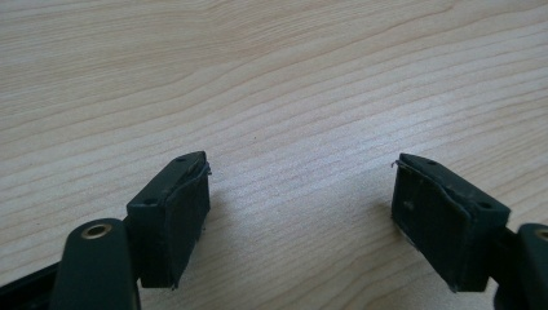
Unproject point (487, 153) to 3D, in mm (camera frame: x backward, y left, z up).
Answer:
(-126, -96, 1)

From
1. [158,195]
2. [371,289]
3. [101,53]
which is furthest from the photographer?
[101,53]

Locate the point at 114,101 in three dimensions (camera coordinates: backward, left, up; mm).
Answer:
(-133, 76, 26)

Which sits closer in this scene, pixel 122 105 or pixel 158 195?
pixel 158 195

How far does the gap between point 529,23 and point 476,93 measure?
7.3 cm

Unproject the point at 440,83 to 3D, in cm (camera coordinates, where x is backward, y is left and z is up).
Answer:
(-14.3, -8.5, 3.7)

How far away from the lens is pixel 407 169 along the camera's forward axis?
8.5cm

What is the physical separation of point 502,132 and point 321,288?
0.11m

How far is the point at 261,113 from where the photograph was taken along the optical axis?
132mm

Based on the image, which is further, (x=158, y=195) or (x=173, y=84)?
(x=173, y=84)

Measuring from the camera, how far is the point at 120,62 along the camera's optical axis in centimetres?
14.5

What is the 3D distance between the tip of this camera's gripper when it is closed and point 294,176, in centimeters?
0.6

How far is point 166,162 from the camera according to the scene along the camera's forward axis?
120 millimetres

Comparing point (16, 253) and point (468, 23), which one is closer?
point (16, 253)

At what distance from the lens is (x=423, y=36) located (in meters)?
0.16

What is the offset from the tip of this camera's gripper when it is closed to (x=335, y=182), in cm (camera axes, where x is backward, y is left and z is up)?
(-0.5, -1.6, -0.4)

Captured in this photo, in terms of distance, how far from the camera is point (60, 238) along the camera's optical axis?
104mm

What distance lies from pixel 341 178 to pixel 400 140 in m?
0.04

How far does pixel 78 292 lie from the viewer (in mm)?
47

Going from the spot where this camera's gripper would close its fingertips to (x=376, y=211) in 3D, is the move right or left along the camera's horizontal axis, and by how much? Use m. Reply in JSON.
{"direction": "right", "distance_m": 0.032}

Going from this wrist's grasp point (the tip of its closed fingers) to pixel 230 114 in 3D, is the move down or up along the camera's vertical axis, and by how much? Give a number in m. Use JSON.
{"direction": "up", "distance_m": 0.027}

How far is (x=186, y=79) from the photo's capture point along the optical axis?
0.462ft

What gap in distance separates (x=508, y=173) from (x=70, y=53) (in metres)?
0.22

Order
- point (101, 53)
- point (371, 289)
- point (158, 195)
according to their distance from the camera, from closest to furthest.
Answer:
point (158, 195)
point (371, 289)
point (101, 53)

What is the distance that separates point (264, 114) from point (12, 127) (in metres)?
0.11

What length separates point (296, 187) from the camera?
4.59 inches
